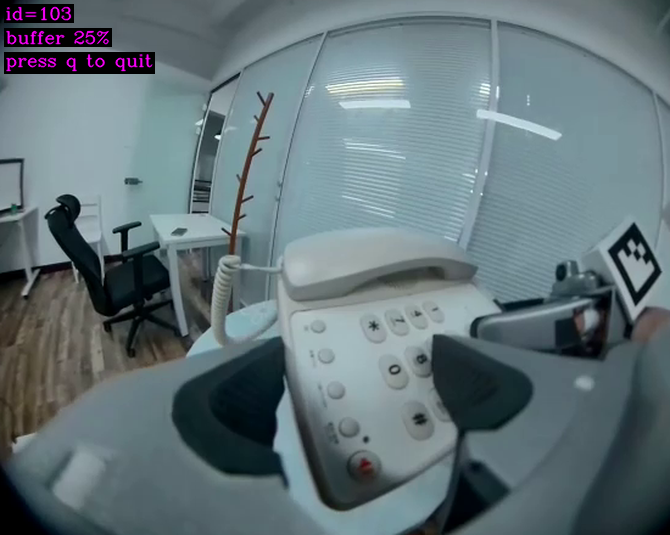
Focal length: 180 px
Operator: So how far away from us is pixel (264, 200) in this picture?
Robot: 124 cm
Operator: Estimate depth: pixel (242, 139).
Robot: 130 cm
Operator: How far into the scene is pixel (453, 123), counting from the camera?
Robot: 57 cm
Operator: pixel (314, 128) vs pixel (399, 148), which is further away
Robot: pixel (314, 128)
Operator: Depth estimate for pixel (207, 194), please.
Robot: 259 cm
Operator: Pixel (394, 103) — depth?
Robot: 68 cm
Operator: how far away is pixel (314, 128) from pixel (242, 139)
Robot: 82 cm
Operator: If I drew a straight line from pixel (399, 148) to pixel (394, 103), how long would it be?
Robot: 26 cm
